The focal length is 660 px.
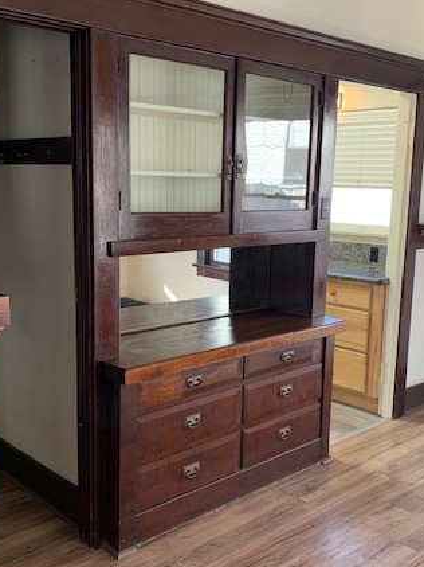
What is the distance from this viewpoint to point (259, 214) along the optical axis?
3.03 m

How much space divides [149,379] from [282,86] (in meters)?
1.49

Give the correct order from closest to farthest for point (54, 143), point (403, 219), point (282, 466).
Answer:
point (54, 143) < point (282, 466) < point (403, 219)

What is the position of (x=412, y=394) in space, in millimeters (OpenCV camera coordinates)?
(1313, 724, 4263)

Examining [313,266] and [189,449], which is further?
[313,266]

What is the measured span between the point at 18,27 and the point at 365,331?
8.69 ft

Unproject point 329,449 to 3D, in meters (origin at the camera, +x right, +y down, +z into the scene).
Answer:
(0.64, 0.91, 3.59)

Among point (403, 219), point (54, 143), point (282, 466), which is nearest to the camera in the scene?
point (54, 143)

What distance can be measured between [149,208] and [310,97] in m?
1.08

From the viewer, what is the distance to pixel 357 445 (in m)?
3.71

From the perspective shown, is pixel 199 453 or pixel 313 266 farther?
pixel 313 266

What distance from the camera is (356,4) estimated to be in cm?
333

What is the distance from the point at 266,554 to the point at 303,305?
4.30ft

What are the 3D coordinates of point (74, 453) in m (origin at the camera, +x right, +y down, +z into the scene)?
(-0.57, 0.71, 2.76)

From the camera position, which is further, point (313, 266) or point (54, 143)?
point (313, 266)

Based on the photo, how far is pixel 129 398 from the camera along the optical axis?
8.30 ft

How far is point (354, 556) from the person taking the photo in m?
2.60

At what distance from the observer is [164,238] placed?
2.67 m

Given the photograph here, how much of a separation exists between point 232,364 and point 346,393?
5.61 feet

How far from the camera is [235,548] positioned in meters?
2.64

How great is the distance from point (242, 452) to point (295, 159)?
1406 millimetres

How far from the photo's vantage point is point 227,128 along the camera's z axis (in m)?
2.84

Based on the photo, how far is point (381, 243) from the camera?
4657mm
